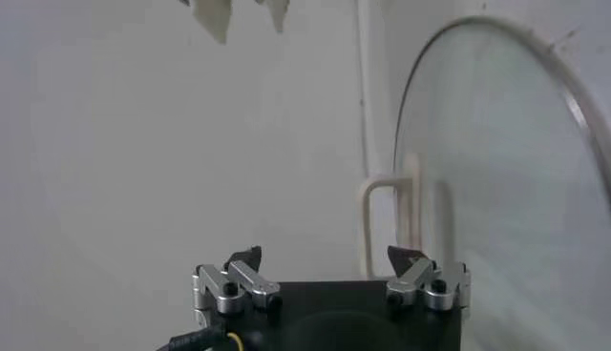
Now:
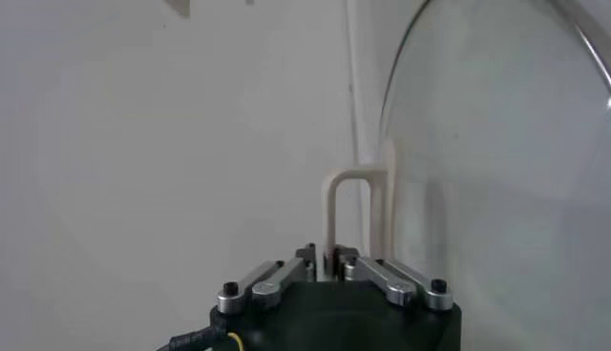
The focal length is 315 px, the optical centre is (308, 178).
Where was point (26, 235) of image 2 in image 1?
[52, 234]
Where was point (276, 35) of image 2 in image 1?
[293, 53]
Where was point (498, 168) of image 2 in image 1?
[496, 180]
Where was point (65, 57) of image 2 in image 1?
[97, 70]
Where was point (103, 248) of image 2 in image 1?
[124, 248]
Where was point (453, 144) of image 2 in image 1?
[459, 160]
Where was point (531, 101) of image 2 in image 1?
[521, 129]
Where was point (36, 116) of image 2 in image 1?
[67, 123]
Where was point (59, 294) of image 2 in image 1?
[81, 291]
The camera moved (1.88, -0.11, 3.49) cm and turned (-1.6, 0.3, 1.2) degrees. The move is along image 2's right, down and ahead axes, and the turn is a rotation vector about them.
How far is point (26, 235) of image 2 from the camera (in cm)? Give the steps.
Match in image 1: (52, 234)
Lens distortion: small
Without the rotation = (52, 234) rotated by (1.6, -0.3, -1.2) degrees = (52, 231)
Shift in x = 52 − 26 = 26 px
Pixels from centre = 52 − 308 = -256 px
Depth = (focal length × move right − pixels from centre × move ahead) ÷ shift = (315 × 1.88 − (-256) × 3.49) ÷ 26 = (592.2 − (-893.44)) ÷ 26 = 1485.64 ÷ 26 = 57.1 cm
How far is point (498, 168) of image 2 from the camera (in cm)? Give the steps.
Match in image 1: (496, 180)
Lens distortion: small
Without the rotation = (496, 180) rotated by (1.6, -0.3, -1.2) degrees = (494, 167)
Shift in x = 494 − 498 = -4 px, too small to triangulate
Estimated depth ≈ 14.6 cm
